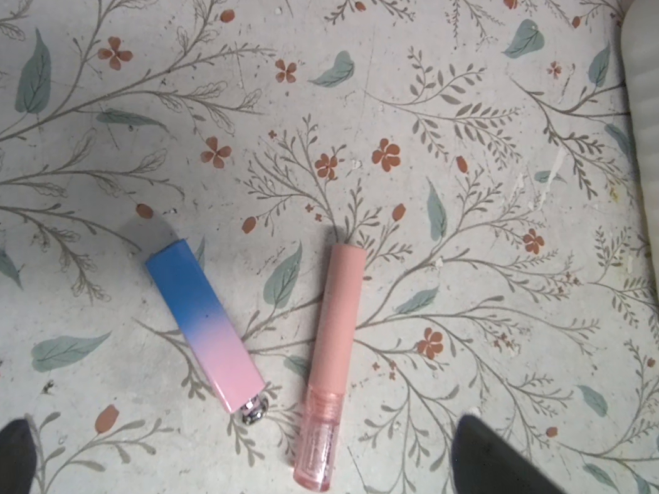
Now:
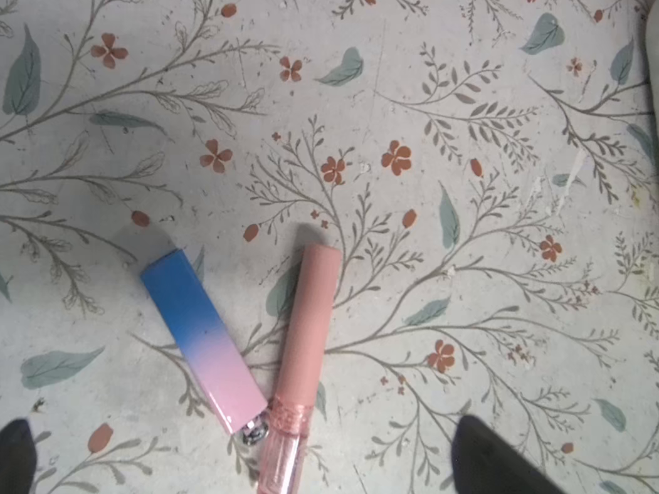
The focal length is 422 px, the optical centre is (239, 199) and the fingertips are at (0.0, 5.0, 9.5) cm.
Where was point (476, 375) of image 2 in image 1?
[464, 361]
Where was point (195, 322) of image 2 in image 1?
[198, 309]
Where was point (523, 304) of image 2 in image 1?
[508, 294]
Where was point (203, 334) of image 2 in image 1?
[205, 320]
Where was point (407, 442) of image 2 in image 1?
[399, 425]
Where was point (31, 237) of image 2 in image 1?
[41, 228]
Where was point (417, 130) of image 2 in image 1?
[405, 129]
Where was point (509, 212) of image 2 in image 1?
[493, 206]
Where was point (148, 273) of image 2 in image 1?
[152, 262]
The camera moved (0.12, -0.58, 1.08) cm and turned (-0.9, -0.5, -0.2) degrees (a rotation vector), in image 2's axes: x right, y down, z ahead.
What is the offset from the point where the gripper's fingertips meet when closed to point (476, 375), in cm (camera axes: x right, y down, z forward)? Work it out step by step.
Match in image 1: (464, 361)
Lens distortion: small
Corrected for the turn = (464, 361) rotated by (0.9, 0.5, 0.2) degrees = (467, 355)
Shift in y = 355 - 375 = -20 px
Pixels from centre = 355 - 199 = 156 px
Depth = (focal length × move down - pixels from centre × move ahead) / shift = (422 × (-0.58) - 156 × 1.08) / (-20) = (-244.76 - 168.48) / (-20) = -413.24 / (-20) = 20.7 cm
Right of the camera ≈ 11.7 cm
Down from the camera ≈ 8.0 cm
Offset = (right, down, depth) - fingertips = (11.7, 8.0, 20.7) - (0.0, 5.0, 9.5) = (11.7, 3.0, 11.2) cm
Between the fingers? no
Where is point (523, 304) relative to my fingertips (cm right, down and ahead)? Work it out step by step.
Match in image 1: (508, 294)
Lens distortion: small
Corrected for the turn = (508, 294) rotated by (0.9, 0.5, 0.2) degrees = (512, 289)
Shift in y = 289 - 304 = -15 px
Pixels from centre = 289 - 199 = 90 px
Depth = (focal length × move down - pixels from centre × move ahead) / shift = (422 × (-0.58) - 90 × 1.08) / (-15) = (-244.76 - 97.2) / (-15) = -341.96 / (-15) = 22.8 cm
Right of the camera ≈ 15.4 cm
Down from the camera ≈ 5.3 cm
Offset = (right, down, depth) - fingertips = (15.4, 5.3, 22.8) - (0.0, 5.0, 9.5) = (15.4, 0.3, 13.3) cm
Between the fingers? no
